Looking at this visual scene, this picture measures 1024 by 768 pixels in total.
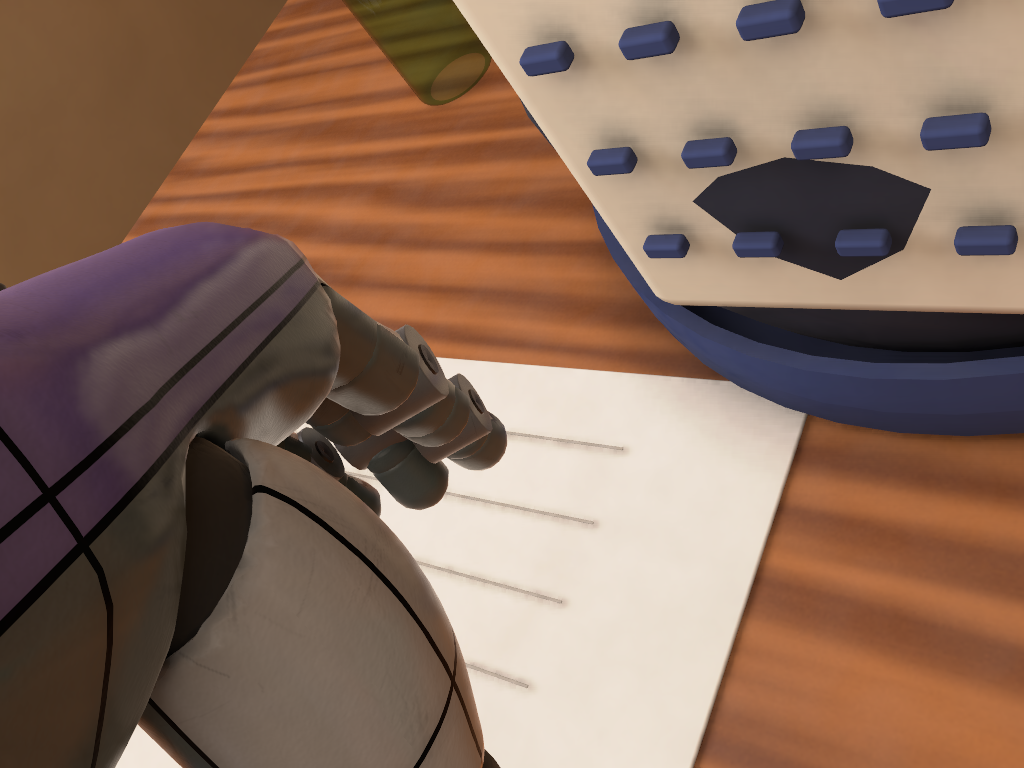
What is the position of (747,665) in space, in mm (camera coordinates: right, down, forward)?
(105, 125, 429)

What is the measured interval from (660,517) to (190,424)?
42.2 centimetres

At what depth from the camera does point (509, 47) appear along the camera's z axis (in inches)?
13.36

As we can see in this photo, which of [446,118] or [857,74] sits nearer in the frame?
[857,74]

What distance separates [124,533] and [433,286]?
0.641 m

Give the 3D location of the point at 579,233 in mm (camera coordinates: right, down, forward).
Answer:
(46, -102, 653)

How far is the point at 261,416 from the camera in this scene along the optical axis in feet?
0.351

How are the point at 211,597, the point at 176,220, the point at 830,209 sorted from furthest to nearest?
the point at 176,220 → the point at 830,209 → the point at 211,597

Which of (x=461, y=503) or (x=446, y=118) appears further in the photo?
(x=446, y=118)

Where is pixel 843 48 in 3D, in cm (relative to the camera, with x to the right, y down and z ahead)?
(9.7, -9.8, 28.2)

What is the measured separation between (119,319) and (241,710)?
0.037 meters

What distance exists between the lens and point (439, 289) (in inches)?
27.60

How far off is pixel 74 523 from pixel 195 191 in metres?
1.021

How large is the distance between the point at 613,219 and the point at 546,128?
0.175ft

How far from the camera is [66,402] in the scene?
7.4 centimetres

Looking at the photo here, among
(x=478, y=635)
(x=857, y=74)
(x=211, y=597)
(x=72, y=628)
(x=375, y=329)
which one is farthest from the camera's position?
(x=478, y=635)

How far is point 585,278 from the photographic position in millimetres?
625

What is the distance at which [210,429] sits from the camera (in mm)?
93

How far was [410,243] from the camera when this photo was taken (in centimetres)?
75.3

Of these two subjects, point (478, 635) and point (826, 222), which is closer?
point (826, 222)

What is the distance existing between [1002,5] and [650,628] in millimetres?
307

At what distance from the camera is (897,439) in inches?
17.75

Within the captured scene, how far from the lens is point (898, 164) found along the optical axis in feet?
1.028
